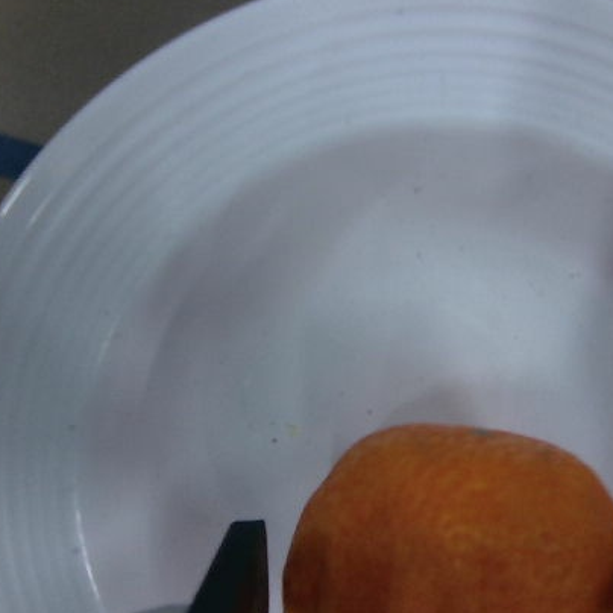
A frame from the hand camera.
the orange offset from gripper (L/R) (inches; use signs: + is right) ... -0.1
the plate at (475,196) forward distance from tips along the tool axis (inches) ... 0.4
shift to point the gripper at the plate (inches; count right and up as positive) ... (0.2, 3.1)
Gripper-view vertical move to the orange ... up
